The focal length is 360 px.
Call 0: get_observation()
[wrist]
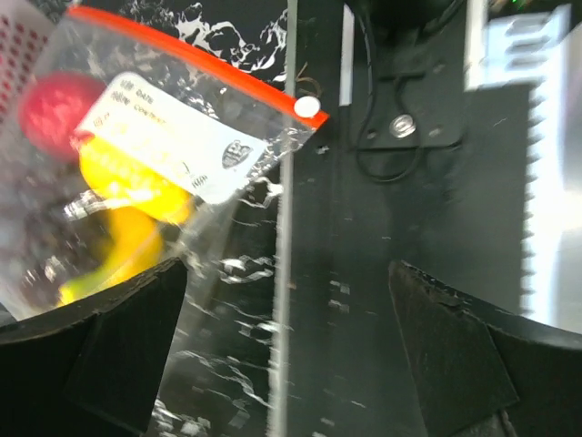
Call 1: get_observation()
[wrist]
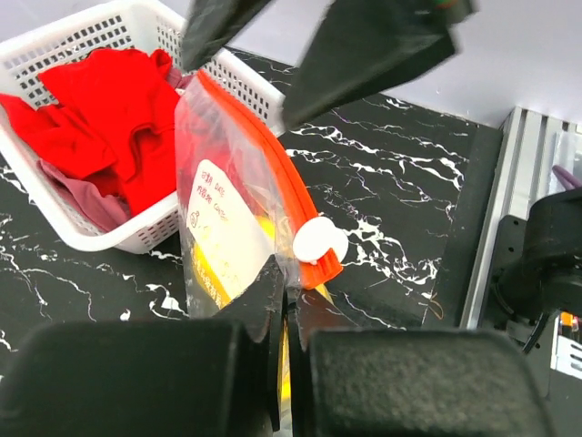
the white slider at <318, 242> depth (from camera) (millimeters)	109
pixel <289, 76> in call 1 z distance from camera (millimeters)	575
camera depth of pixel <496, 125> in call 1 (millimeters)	577
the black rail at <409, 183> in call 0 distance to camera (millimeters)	228
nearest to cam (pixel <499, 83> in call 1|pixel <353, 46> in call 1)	pixel <353, 46> in call 1
